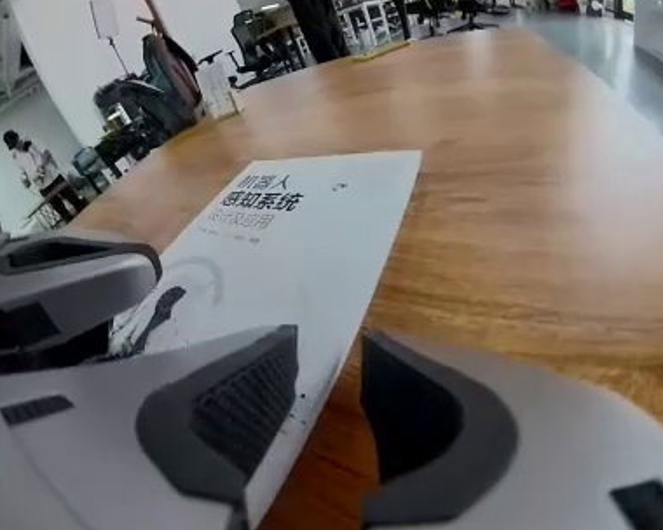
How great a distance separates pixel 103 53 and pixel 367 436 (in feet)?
12.479

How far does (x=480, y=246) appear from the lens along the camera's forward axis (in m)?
0.132

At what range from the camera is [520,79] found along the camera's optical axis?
23.6cm

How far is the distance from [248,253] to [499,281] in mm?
154

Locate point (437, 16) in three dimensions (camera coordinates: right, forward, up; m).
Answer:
(1.035, 1.665, 2.242)

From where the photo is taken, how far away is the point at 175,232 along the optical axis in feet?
0.825

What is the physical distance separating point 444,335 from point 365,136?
0.217 metres

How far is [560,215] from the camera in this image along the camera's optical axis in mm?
123

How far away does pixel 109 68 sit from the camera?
185.1cm

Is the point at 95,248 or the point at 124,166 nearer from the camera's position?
the point at 95,248

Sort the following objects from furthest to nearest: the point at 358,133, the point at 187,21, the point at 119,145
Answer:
the point at 187,21 > the point at 119,145 > the point at 358,133

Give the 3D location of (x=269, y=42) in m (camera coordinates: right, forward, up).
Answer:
(-0.830, 2.621, 2.885)

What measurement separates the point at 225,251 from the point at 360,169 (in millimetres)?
125

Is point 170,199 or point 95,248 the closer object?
point 95,248

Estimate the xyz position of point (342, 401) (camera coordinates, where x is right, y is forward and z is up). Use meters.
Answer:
(0.005, 0.111, -0.058)

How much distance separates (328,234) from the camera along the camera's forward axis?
17.1 centimetres

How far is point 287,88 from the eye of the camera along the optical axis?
57.9cm

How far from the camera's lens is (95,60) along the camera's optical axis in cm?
168.0

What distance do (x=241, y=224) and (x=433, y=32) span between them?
115.99 inches

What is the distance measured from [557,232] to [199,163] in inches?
18.01

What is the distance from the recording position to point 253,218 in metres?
0.208

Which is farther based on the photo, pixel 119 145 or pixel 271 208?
pixel 119 145

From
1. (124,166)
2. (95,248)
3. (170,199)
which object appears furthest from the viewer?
(124,166)
